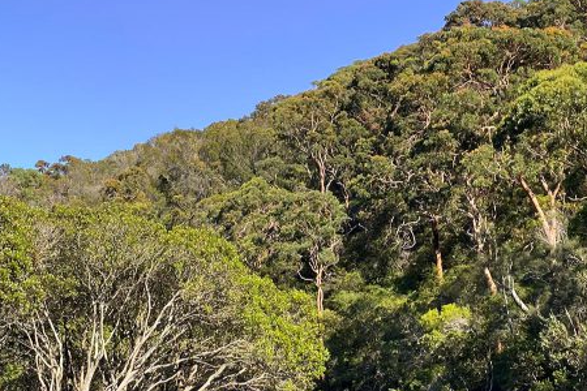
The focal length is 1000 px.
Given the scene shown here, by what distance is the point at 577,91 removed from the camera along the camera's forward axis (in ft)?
183

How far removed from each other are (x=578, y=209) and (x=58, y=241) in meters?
36.8

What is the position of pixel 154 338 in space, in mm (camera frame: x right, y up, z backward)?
(-6643, -6887, -48487)

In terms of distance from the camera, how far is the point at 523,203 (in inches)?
2916

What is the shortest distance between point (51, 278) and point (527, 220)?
4091 centimetres

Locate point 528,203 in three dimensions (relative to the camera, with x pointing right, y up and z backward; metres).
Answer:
(17.45, -0.62, -73.35)

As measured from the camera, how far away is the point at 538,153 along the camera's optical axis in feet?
212

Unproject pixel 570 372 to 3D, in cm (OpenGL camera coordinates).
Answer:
(1717, -1093, -6057)

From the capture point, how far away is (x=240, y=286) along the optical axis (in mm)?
49446

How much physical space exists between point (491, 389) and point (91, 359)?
3481 cm

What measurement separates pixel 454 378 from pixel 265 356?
26.0 metres

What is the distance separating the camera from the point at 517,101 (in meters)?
58.0

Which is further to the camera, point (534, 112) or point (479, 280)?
point (479, 280)

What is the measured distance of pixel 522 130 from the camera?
58.4m

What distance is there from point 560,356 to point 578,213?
10.6 meters

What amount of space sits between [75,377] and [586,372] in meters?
30.0

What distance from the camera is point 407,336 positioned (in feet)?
251

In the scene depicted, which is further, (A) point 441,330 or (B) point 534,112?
(A) point 441,330

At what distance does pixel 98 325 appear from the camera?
45189 mm

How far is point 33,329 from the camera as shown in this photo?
1781 inches
